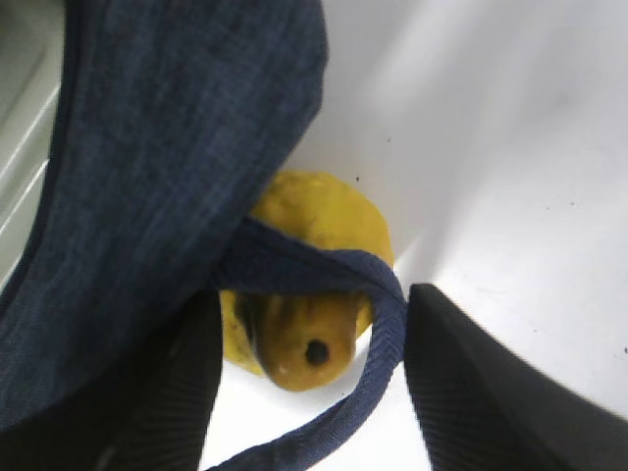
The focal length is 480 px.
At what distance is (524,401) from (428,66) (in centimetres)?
14.0

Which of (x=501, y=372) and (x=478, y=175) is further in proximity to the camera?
(x=478, y=175)

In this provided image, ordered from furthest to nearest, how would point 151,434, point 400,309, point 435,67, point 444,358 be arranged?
point 435,67, point 400,309, point 444,358, point 151,434

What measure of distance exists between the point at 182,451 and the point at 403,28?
0.517ft

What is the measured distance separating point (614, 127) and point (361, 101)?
0.302 feet

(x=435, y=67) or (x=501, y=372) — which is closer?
(x=501, y=372)

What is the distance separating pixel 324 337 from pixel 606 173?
0.417 ft

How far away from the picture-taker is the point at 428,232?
0.638ft

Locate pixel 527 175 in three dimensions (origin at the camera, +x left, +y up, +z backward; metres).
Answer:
(-0.080, 0.016, -0.184)

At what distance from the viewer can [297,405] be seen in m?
0.218

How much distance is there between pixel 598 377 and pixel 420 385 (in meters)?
0.128

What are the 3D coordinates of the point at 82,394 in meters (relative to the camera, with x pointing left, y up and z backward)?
(0.035, -0.027, -0.074)

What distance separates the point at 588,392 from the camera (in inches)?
7.74

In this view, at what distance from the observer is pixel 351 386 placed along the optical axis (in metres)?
0.211

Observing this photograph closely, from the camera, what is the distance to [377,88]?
0.615 ft

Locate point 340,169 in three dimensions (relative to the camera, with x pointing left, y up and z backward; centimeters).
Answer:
(-1.0, 2.0, -19.6)

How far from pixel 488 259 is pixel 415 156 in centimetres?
5.0

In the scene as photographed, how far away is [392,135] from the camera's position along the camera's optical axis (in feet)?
0.622

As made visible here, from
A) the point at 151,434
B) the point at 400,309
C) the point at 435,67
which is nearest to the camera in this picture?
the point at 151,434

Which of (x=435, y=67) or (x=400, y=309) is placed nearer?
(x=400, y=309)

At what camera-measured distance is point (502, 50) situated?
0.581 ft

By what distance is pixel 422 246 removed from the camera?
7.72 inches

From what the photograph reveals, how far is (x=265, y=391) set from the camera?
221 mm
